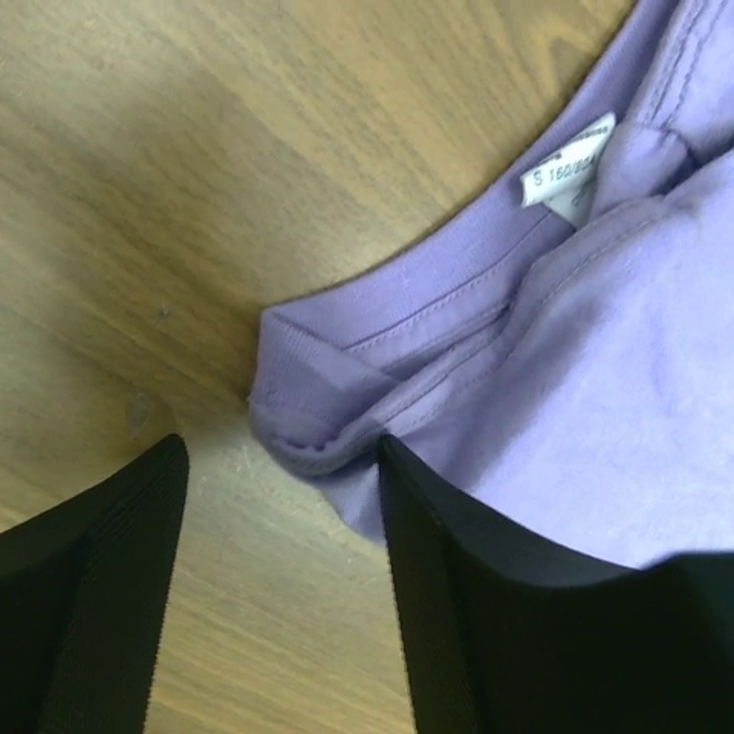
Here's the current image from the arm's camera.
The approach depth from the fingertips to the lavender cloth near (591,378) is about 0.4 inches.
